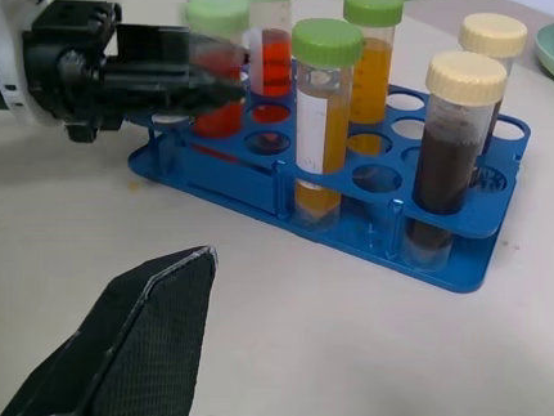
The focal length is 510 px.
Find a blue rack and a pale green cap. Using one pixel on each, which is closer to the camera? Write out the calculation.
Blue rack: at (246, 171), depth ≈ 30.8 cm
Pale green cap: at (325, 43), depth ≈ 23.4 cm
Comparison: 23.4 < 30.8
Answer: pale green cap
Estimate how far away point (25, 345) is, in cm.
23.2
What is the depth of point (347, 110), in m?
0.265
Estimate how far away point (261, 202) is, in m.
0.316
